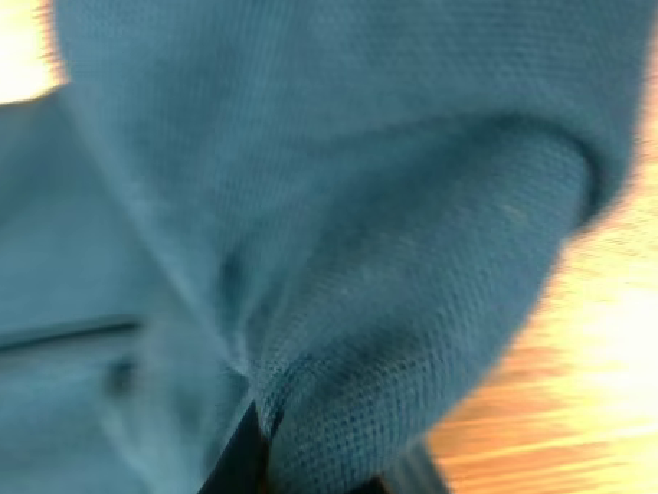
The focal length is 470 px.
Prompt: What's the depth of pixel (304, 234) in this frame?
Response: approx. 13.8 cm

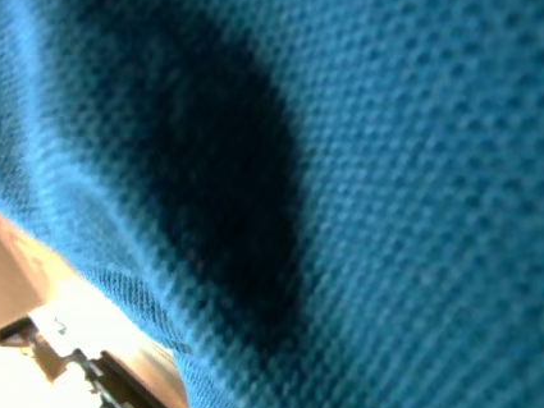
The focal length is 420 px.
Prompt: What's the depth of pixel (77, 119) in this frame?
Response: approx. 8.8 cm

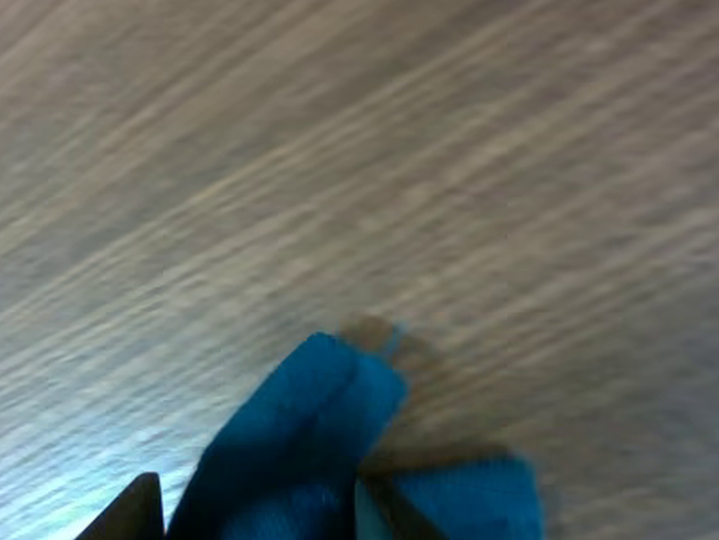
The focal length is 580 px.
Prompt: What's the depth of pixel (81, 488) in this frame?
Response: approx. 12.6 cm

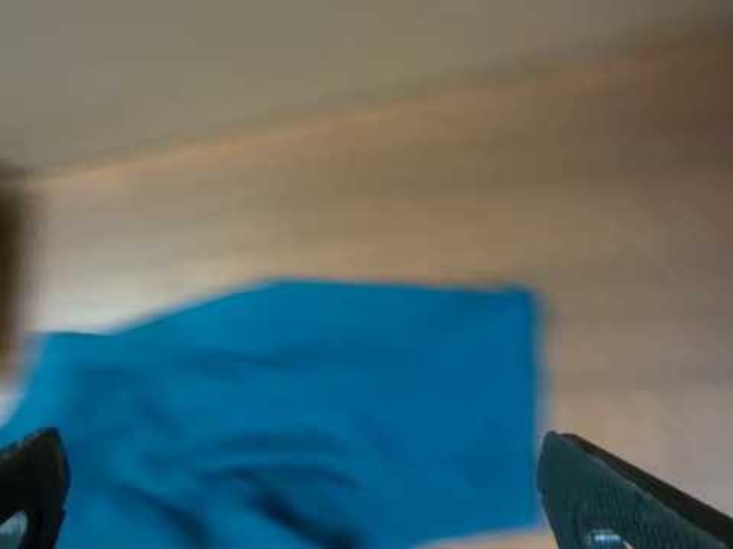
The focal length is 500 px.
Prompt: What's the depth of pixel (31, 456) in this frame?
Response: approx. 7.6 cm

